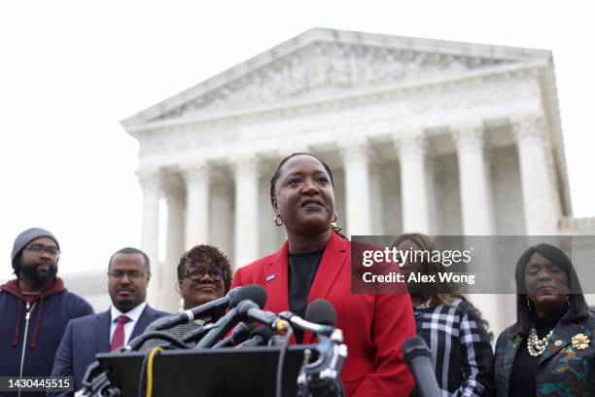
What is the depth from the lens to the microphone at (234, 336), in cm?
318.9
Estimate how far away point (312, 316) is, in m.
2.543
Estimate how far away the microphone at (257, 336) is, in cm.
298.6
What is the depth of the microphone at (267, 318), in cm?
262.6
